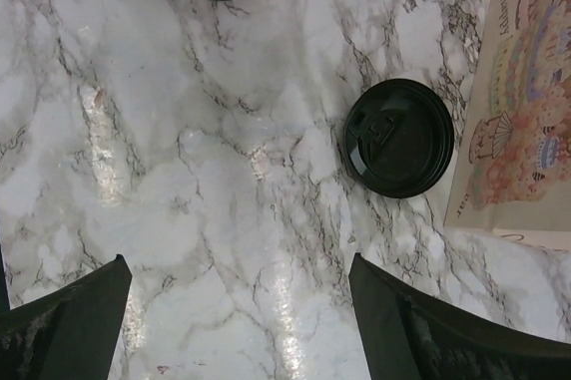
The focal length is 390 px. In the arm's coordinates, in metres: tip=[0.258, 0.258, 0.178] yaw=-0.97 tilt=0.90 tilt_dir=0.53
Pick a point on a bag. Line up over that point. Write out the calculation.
Bag: pixel (512, 181)
Going straight down, the gripper lands at: (228, 246)
Gap right in the image ~ 0.185 m
Gap up in the image ~ 0.043 m
Image right, in the arm's axes = (cos(yaw), sin(yaw)) = (cos(-0.97), sin(-0.97)) = (0.565, -0.825)
Image up, in the arm's axes = (-sin(yaw), cos(yaw)) = (0.825, 0.565)
Move = gap right * image right + gap up * image up = 0.185 * (0.565, -0.825) + 0.043 * (0.825, 0.565) = (0.140, -0.128) m
Target = tip + move = (0.258, 0.258) + (0.140, -0.128) = (0.398, 0.130) m
Length of the move = sqrt(0.140**2 + (-0.128)**2) = 0.190 m
Lined up already (within 0.02 m)? 0.190 >= 0.02, so no
